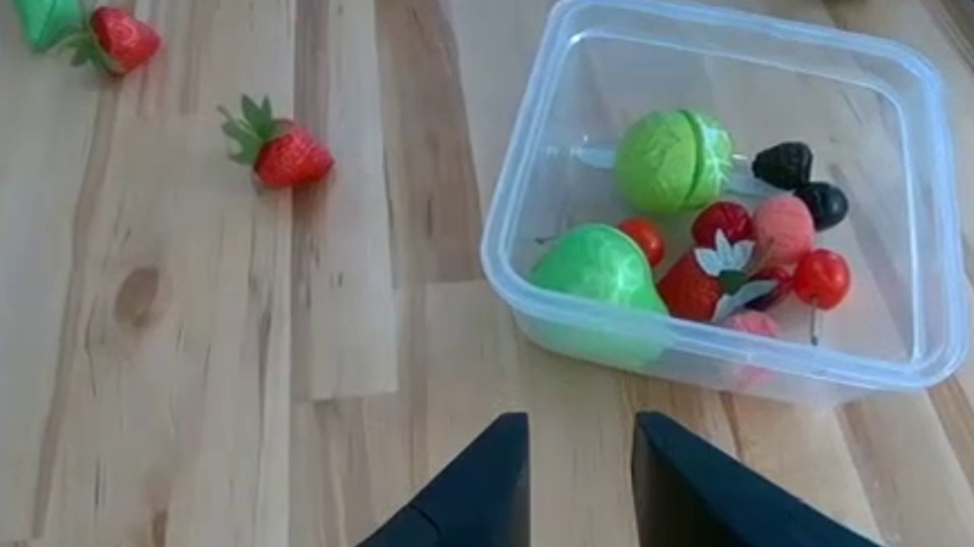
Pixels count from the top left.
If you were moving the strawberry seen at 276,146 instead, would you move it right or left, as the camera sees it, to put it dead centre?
right
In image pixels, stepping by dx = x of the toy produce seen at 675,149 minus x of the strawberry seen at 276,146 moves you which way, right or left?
right
